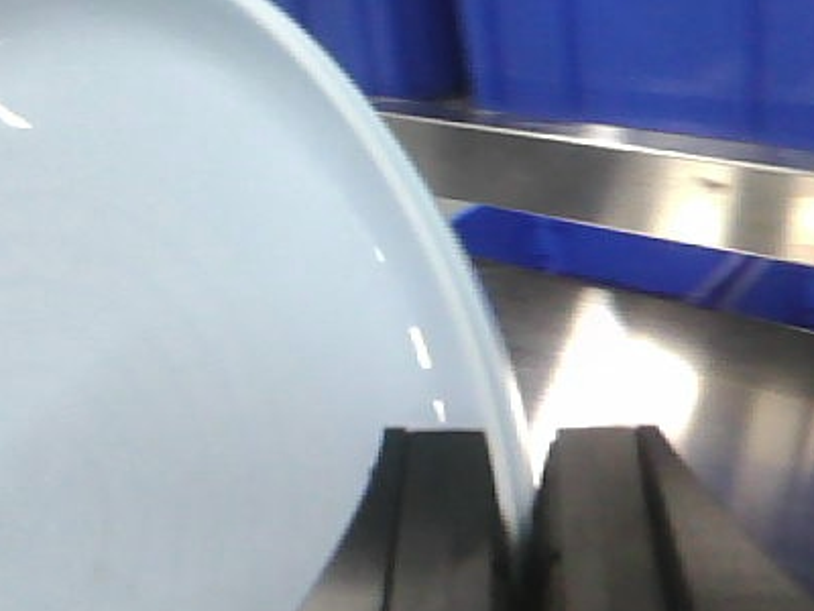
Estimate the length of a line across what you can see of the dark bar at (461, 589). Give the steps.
True size ≈ 1.0 cm
Edge pixels: (391, 589), (507, 589)
Size in the image = 507 − 391 = 116 px
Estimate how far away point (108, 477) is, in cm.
18.5
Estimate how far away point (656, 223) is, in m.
0.664
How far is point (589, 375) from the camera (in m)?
0.689
